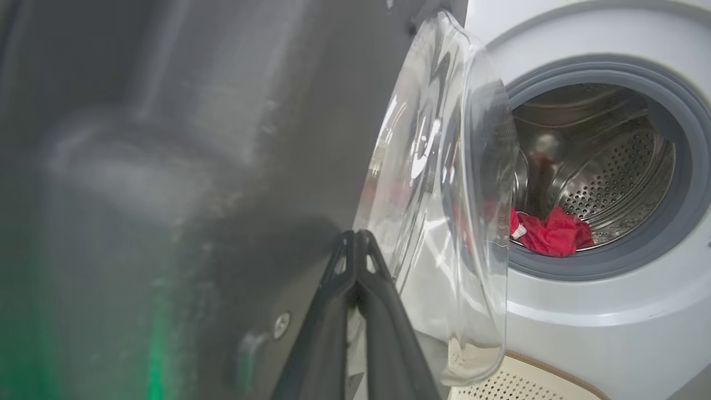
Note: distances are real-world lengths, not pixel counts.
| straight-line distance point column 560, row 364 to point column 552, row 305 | 116 millimeters |
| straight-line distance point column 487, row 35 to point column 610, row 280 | 408 millimeters |
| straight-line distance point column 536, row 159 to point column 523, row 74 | 417 millimeters |
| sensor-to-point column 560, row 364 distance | 464 millimeters |
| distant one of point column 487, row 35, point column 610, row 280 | point column 610, row 280 |
